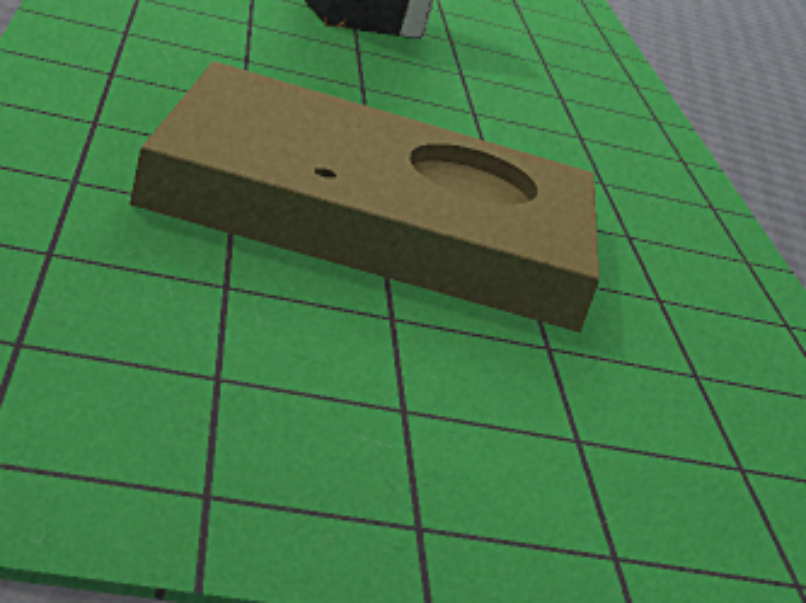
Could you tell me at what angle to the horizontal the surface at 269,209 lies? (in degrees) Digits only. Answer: 90
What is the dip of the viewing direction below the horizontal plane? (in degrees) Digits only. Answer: 27
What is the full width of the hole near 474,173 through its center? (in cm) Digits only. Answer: 4
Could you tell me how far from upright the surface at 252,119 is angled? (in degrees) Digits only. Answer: 90
